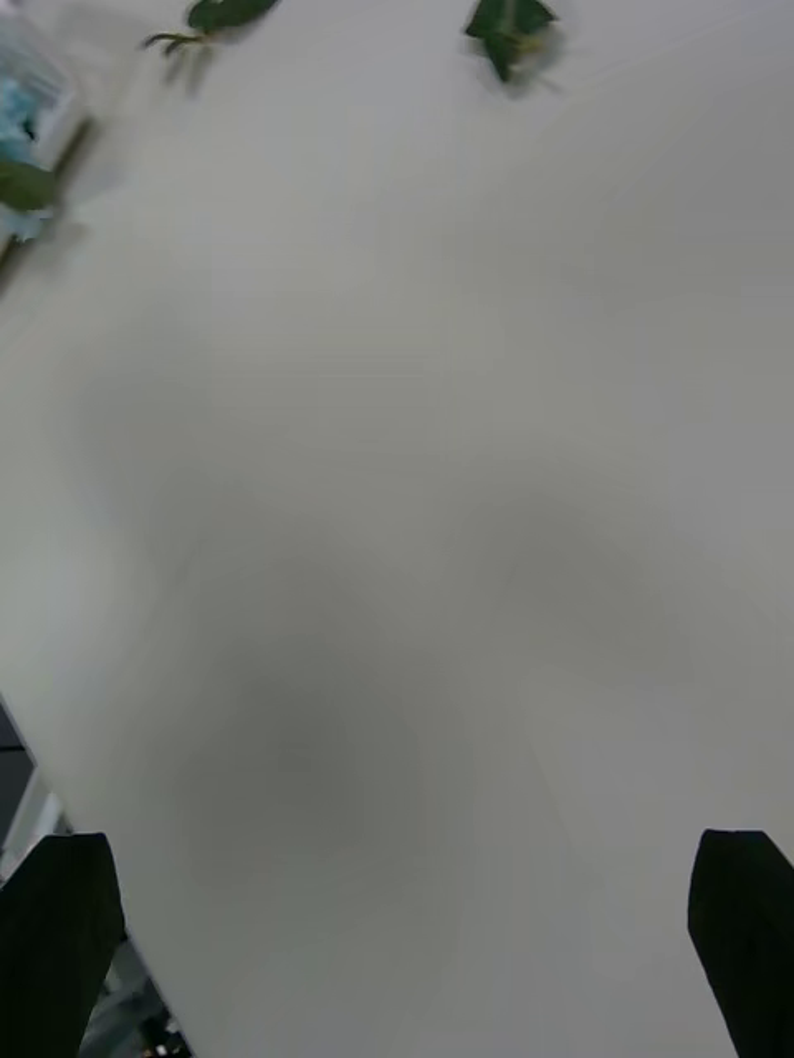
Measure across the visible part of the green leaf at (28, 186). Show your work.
True span ≈ 4.4 cm
Edges: (28, 164), (28, 210)
Span in the image = 210 − 164 = 46 px
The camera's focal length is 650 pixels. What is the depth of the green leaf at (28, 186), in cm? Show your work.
Distance from the camera = focal length × true span / span in the image = 650 × 4.4 / 46 = 62.2 cm
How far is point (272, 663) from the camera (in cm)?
41.7
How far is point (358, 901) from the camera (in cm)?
34.9
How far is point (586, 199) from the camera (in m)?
0.383
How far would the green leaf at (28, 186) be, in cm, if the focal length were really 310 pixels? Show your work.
Distance from the camera = focal length × true span / span in the image = 310 × 4.4 / 46 = 29.7 cm
